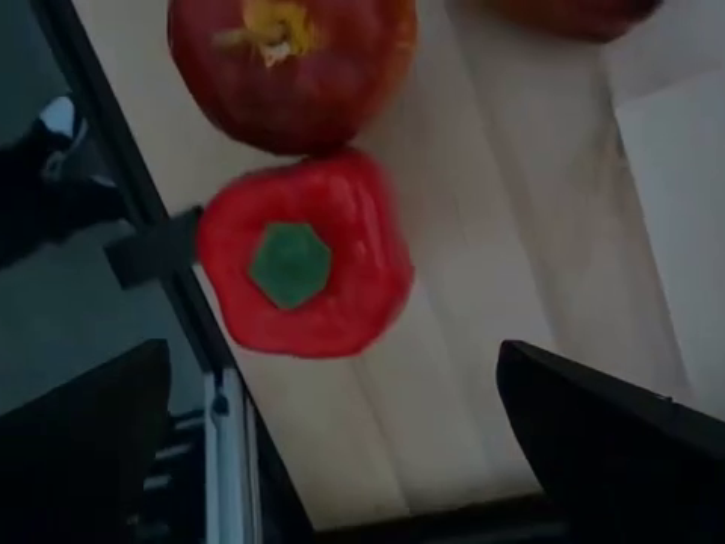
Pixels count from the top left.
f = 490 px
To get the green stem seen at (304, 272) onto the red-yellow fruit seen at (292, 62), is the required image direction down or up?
up
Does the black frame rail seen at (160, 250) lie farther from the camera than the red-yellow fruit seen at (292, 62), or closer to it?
farther
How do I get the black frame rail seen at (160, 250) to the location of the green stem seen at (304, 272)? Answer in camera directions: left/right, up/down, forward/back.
68 mm to the right; 12 mm down; 90 mm back
